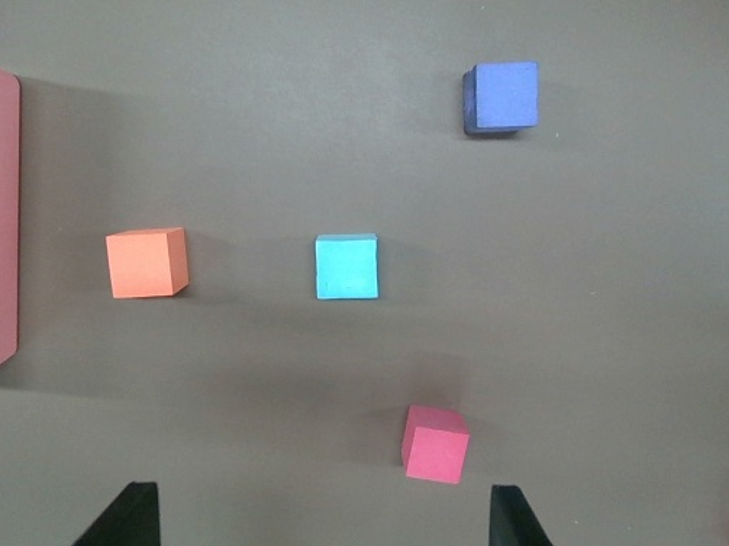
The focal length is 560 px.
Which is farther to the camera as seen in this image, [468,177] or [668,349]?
[668,349]

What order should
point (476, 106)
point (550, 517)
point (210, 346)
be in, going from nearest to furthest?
point (476, 106), point (210, 346), point (550, 517)

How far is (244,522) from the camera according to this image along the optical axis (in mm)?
666

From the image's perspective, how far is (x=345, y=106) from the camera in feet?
1.932

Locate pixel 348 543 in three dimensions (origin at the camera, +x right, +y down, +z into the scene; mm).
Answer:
(-19, 331, 675)

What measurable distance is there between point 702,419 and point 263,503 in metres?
0.533

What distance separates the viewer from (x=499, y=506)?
0.142 metres

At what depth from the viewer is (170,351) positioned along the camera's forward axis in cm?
62.8

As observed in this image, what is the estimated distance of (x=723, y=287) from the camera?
0.634m

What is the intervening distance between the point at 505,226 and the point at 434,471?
27.6 centimetres

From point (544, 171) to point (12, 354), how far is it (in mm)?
615

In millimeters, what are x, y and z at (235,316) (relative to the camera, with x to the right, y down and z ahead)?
(-143, 49, 623)

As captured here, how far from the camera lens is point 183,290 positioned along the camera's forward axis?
61.6cm

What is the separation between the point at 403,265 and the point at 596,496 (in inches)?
14.63

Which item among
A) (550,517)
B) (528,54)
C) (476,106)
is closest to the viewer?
(476,106)

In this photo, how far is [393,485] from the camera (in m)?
0.664

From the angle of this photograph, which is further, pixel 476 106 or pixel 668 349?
pixel 668 349

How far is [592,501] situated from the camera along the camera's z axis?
67.5 cm

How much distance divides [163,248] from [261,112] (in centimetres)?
17.4

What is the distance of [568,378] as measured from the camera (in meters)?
0.647

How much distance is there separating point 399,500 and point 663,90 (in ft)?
1.790

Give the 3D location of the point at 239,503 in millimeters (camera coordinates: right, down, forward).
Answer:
(-149, 275, 662)

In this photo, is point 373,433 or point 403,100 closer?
point 403,100
